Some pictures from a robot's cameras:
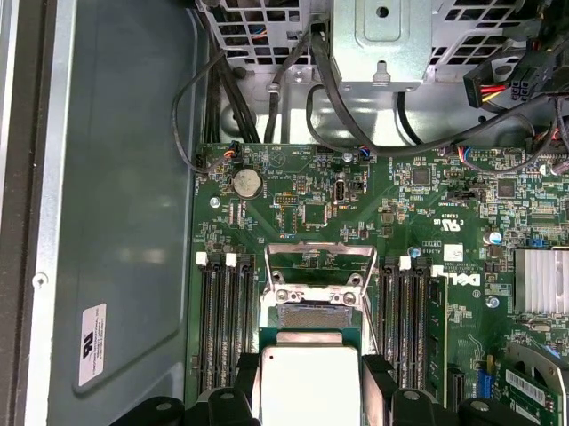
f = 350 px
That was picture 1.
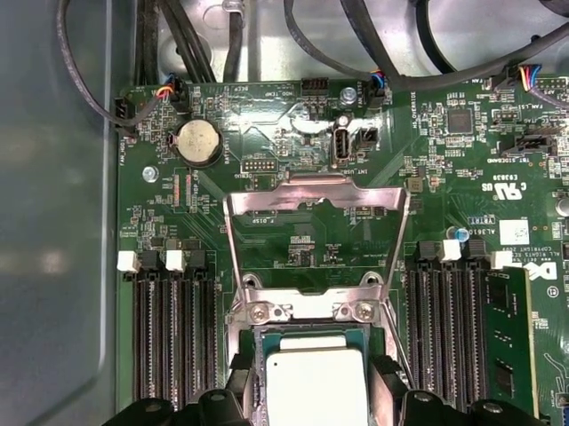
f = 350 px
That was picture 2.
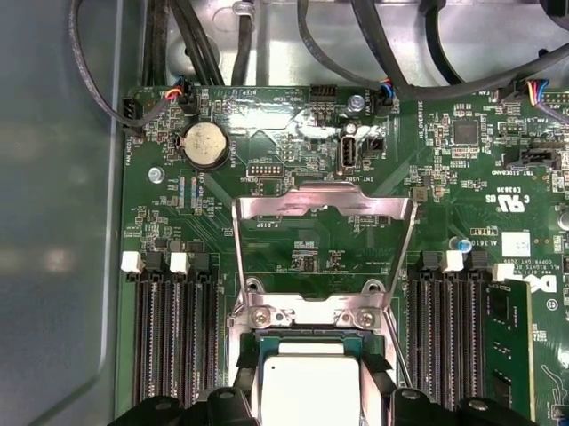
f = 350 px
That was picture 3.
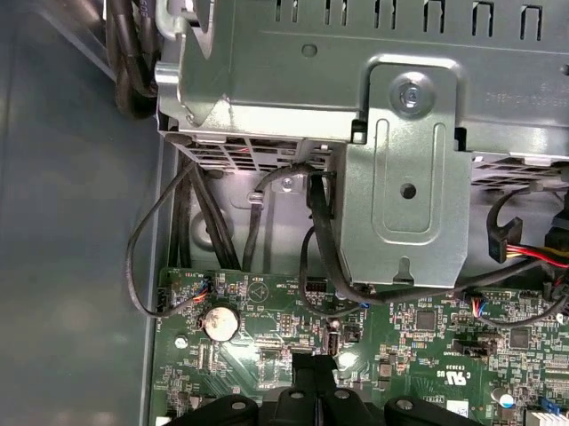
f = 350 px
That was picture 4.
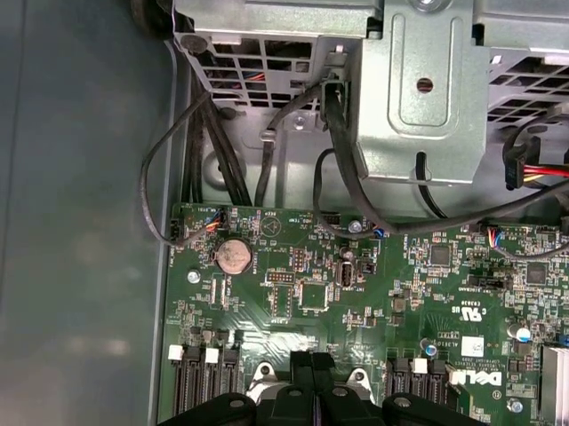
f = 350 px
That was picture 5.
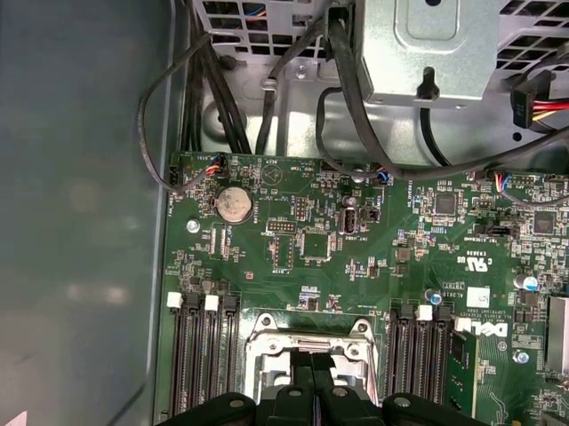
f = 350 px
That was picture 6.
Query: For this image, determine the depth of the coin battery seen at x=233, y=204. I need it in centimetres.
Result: The coin battery seen at x=233, y=204 sits about 20.0 centimetres away.
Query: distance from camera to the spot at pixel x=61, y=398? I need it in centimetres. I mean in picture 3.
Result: I'd estimate 12.7 centimetres.
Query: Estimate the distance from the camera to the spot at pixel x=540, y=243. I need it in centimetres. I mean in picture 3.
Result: I'd say 16.2 centimetres.
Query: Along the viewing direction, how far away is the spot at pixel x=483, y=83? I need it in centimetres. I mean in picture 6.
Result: The depth is 12.4 centimetres.
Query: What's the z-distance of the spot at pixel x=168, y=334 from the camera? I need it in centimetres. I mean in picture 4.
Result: 21.1 centimetres, roughly.
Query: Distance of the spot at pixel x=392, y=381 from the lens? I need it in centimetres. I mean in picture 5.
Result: Roughly 20.5 centimetres.
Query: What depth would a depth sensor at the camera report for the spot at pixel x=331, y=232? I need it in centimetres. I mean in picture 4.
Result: The camera is 14.0 centimetres from the spot at pixel x=331, y=232.
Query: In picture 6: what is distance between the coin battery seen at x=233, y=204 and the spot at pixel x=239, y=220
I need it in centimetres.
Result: They're about 1.0 centimetres apart.
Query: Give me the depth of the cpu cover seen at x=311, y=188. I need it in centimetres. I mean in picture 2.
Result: About 16.1 centimetres.
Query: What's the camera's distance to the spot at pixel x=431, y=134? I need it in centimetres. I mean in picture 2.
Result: Estimated at 16.5 centimetres.
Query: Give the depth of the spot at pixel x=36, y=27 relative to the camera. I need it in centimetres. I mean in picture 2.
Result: It's about 11.9 centimetres away.
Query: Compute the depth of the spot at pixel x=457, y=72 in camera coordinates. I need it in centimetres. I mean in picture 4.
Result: That's 13.4 centimetres.
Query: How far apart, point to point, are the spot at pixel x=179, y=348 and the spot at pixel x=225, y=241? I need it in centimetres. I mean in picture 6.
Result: My estimate is 6.6 centimetres.
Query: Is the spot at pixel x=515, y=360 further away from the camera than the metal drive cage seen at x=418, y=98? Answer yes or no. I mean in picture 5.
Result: yes
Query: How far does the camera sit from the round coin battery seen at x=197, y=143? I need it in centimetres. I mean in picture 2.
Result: Approximately 16.1 centimetres.
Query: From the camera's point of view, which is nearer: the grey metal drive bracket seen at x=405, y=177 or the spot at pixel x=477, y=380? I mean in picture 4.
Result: The grey metal drive bracket seen at x=405, y=177 is the nearer one.
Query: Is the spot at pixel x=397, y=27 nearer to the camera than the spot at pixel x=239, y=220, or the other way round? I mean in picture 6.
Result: Looks like the spot at pixel x=397, y=27.
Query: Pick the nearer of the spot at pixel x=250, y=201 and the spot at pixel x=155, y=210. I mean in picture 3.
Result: That's the spot at pixel x=250, y=201.
